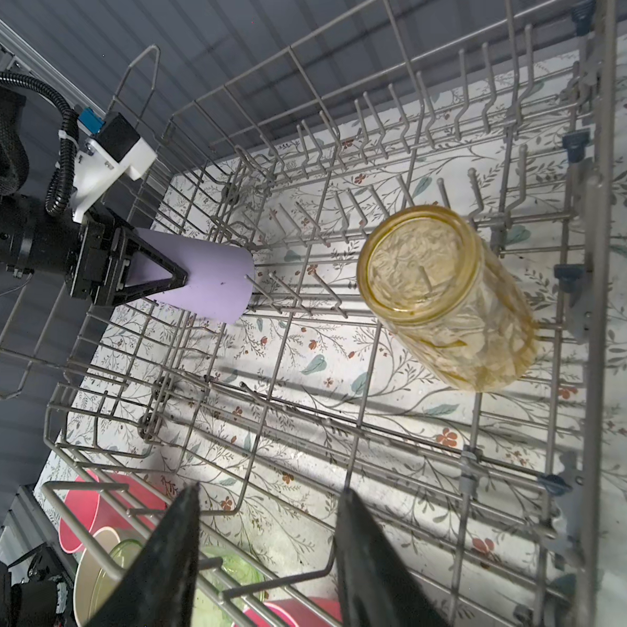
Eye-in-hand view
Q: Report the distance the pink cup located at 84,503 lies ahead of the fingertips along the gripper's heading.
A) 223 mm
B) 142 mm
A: A
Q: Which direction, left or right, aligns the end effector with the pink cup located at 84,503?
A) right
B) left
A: B
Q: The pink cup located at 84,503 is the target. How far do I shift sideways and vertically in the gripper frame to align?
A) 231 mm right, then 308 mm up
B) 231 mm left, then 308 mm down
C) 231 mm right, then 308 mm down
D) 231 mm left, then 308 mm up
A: B
